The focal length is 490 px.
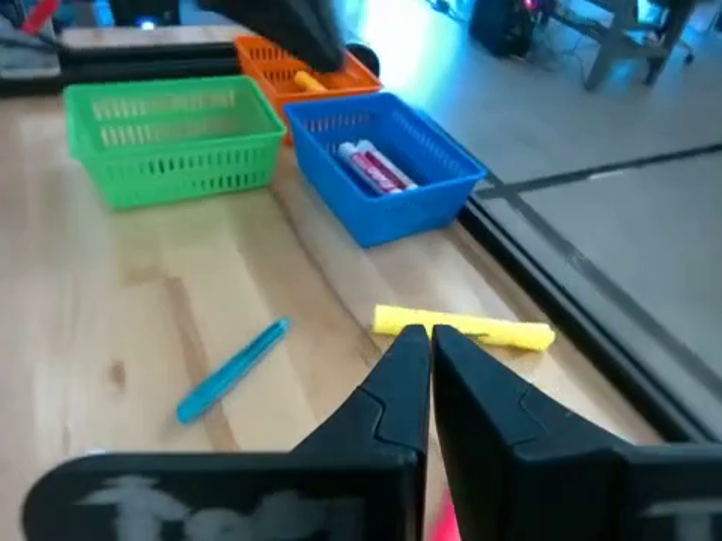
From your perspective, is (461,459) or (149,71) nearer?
(461,459)

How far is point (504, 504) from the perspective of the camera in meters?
0.061

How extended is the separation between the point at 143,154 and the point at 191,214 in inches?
2.27

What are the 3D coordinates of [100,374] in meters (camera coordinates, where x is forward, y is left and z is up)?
(0.285, 0.146, -0.059)

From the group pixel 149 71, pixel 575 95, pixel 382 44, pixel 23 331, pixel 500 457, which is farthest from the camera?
pixel 382 44

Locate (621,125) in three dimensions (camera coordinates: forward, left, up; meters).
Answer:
(2.580, -1.430, 0.795)

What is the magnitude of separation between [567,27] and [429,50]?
3.398 ft

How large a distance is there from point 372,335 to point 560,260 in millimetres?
1549

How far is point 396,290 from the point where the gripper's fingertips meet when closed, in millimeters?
248

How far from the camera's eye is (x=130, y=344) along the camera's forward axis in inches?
11.88

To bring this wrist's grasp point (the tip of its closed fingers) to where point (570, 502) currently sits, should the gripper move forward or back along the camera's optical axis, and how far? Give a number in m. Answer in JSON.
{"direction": "back", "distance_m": 0.064}

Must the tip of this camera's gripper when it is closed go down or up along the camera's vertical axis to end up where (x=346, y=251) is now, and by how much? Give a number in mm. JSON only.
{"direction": "up", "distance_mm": 32}

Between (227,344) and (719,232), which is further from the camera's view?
(719,232)

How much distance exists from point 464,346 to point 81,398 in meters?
0.254

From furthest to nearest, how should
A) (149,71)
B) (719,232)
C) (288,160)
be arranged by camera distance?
(719,232)
(149,71)
(288,160)

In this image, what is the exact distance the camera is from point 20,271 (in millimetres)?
335

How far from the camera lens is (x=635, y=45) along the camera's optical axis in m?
2.904

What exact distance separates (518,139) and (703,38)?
10.245 feet

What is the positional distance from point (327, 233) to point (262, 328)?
0.106 meters

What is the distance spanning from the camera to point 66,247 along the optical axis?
1.166ft

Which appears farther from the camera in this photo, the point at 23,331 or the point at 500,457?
the point at 23,331

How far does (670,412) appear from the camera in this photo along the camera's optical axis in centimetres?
28.2

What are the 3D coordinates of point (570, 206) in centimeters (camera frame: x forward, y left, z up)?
(195.8, -86.2, 26.3)

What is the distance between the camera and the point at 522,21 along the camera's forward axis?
3007 mm

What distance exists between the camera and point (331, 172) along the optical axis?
376 mm

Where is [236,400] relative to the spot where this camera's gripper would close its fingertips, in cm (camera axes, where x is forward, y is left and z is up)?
(17.3, 8.7, -5.6)

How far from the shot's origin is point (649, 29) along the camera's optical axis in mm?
3021
